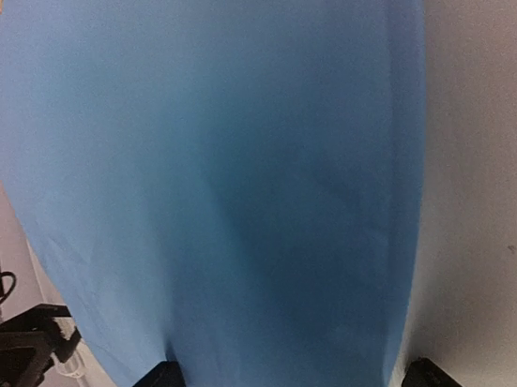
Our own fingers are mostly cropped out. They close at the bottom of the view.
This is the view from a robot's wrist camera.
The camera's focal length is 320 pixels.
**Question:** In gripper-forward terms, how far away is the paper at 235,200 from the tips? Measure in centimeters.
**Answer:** That'd be 3.4 centimeters.

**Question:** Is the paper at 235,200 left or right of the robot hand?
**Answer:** Left, judging by the image.

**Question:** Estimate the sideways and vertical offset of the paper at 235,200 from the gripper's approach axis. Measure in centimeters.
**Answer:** Move 2.1 centimeters to the left and 4.7 centimeters up.

